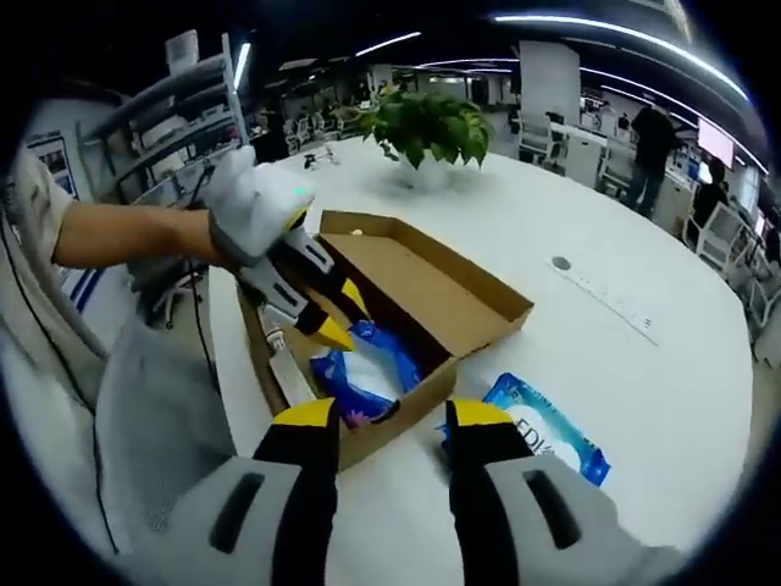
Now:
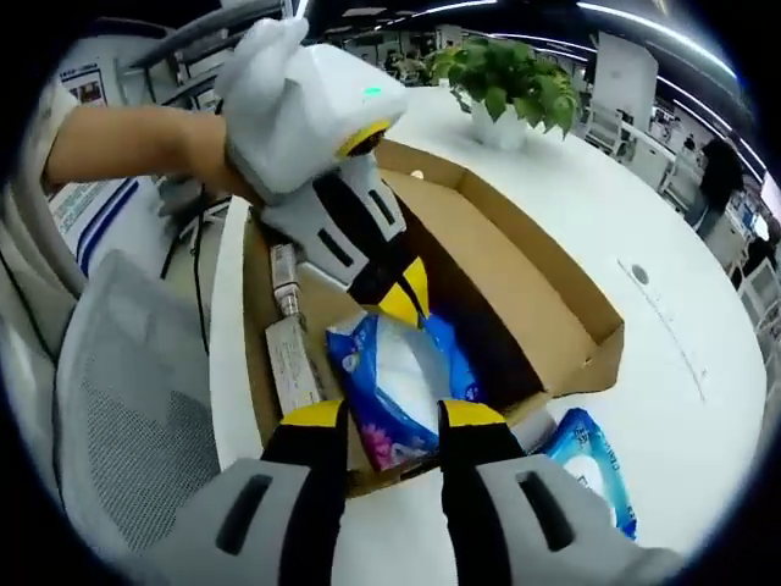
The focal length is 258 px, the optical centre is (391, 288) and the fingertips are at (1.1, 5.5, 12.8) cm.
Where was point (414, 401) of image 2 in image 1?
[374, 388]
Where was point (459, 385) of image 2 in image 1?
[406, 371]
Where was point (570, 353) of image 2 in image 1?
[481, 334]
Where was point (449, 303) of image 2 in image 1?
[386, 319]
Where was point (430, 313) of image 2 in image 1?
[375, 331]
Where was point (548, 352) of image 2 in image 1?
[457, 334]
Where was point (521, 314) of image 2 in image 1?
[435, 315]
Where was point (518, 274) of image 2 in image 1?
[438, 291]
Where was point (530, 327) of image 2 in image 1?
[441, 322]
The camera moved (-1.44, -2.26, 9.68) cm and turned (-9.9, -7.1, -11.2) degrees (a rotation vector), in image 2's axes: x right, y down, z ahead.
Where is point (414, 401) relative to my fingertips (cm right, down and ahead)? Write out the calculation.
In image 1: (374, 388)
Lens distortion: small
With the camera's turn undone = (374, 388) rotated by (9.9, 7.1, 11.2) degrees = (392, 338)
Parallax in y = 338 - 401 = -63 px
Pixels from centre = 338 - 288 = 50 px
Depth = (focal length × move down - pixels from centre × move ahead) / parallax = (258 × (-2.26) - 50 × 9.68) / (-63) = (-583.08 - 484) / (-63) = -1067.08 / (-63) = 16.9 cm
Right of the camera ≈ 1.6 cm
Down from the camera ≈ 8.0 cm
Offset = (right, down, depth) - fingertips = (1.6, 8.0, 16.9) - (1.1, 5.5, 12.8) = (0.5, 2.5, 4.1) cm
Between the fingers? no
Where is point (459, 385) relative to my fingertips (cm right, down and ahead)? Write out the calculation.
In image 1: (406, 371)
Lens distortion: small
With the camera's turn undone = (406, 371) rotated by (9.9, 7.1, 11.2) degrees = (425, 329)
Parallax in y = 329 - 385 = -56 px
Pixels from centre = 329 - 288 = 41 px
Depth = (focal length × move down - pixels from centre × move ahead) / parallax = (258 × (-2.26) - 41 × 9.68) / (-56) = (-583.08 - 396.88) / (-56) = -979.96 / (-56) = 17.5 cm
Right of the camera ≈ 5.0 cm
Down from the camera ≈ 7.1 cm
Offset = (right, down, depth) - fingertips = (5.0, 7.1, 17.5) - (1.1, 5.5, 12.8) = (3.9, 1.6, 4.7) cm
Between the fingers? no
